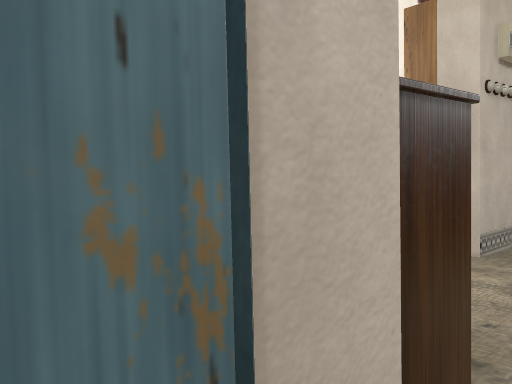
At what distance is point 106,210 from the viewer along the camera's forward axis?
313mm

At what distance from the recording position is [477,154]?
9.798 ft

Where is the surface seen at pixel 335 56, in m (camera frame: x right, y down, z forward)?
(0.103, -0.175, 0.565)

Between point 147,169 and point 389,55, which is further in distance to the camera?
point 389,55

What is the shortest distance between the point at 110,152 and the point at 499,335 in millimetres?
1745

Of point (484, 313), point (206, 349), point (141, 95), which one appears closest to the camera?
point (141, 95)

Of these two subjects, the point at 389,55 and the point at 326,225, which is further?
the point at 389,55

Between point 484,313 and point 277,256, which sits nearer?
point 277,256

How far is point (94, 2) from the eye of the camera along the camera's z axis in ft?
0.997

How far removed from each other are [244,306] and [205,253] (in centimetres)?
14.8

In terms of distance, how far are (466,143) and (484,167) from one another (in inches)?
89.99

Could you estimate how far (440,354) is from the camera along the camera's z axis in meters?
0.957

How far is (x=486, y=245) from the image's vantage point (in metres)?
3.055

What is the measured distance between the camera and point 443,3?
3.113 m

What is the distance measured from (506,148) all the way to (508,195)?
0.359 meters

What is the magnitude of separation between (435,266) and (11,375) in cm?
85.3

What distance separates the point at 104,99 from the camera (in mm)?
310

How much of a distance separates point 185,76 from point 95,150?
9.7cm

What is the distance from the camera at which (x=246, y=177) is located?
478mm

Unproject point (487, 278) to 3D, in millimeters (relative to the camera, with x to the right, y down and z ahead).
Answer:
(1298, 485, 2445)

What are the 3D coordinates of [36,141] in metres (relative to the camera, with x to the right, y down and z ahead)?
(-0.142, -0.033, 0.282)

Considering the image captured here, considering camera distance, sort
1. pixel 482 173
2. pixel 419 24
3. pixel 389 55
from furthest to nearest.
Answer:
1. pixel 419 24
2. pixel 482 173
3. pixel 389 55

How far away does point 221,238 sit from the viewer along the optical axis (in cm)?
38.0
